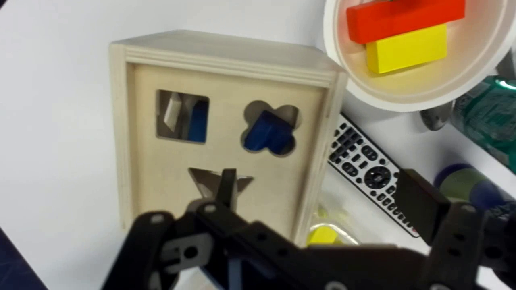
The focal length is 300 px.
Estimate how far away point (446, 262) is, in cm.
7.9
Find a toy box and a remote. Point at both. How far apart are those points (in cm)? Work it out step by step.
Toy box: at (226, 121), depth ≈ 19.3 cm
Remote: at (377, 177), depth ≈ 33.1 cm
Offset in the image plane ≈ 16.2 cm
Depth offset = 33.1 - 19.3 = 13.8 cm
Distance = sqrt(offset in the image plane^2 + depth offset^2) = sqrt(16.2^2 + 13.8^2) = 21.3 cm
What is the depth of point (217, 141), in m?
0.199
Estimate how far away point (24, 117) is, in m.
0.340
